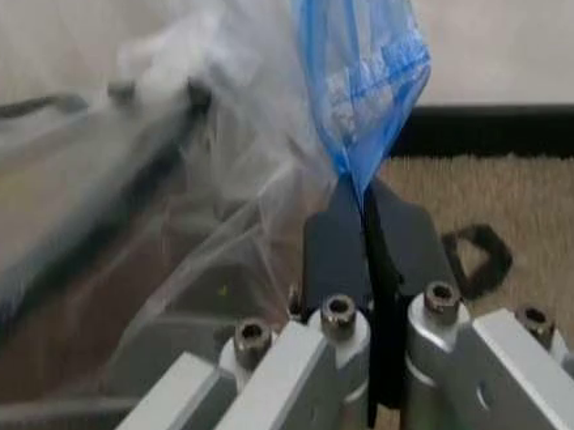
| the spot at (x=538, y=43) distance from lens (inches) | 15 |
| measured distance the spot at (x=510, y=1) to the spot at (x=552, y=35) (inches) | 2 |
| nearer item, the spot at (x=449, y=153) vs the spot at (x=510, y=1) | spot at (x=510, y=1) |
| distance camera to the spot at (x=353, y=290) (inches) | 4 |
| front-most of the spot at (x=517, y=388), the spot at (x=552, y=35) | spot at (x=517, y=388) |
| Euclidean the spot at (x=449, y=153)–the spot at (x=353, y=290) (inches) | 16 |
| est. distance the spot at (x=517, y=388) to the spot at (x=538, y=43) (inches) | 16 |
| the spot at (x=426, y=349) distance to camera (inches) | 3 |
